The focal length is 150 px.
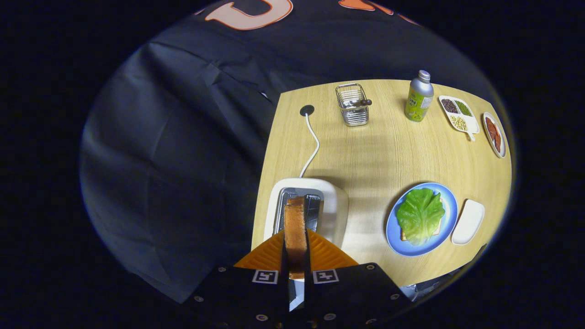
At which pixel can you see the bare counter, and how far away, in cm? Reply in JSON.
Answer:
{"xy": [379, 151], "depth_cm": 35.4}

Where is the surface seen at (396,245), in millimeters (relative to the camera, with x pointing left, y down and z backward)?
(-236, 204, -252)

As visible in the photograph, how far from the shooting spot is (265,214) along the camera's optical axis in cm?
47.5

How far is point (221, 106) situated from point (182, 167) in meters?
0.41

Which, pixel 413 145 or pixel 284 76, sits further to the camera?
pixel 284 76

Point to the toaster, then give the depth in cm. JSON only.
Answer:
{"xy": [330, 206], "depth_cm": 21.7}

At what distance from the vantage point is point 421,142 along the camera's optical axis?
0.30 metres

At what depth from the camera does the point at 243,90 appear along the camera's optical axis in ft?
2.17

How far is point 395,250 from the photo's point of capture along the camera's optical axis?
0.788ft

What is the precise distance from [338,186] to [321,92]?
16.32 inches

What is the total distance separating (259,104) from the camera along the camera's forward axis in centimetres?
78.3

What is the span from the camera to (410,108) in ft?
0.91

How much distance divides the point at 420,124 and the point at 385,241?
38.4 cm

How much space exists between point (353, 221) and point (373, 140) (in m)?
0.25

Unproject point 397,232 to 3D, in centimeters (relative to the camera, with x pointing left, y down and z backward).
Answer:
(-23.9, 16.9, -26.5)

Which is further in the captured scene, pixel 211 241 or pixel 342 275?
pixel 211 241

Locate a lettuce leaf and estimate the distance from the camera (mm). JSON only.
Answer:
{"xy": [420, 214], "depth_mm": 237}

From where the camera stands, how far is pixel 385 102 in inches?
14.71

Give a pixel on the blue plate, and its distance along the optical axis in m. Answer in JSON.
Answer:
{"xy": [394, 228], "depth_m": 0.272}

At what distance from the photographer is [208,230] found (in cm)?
57.1

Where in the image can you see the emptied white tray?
(468, 221)

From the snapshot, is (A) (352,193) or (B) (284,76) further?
(B) (284,76)
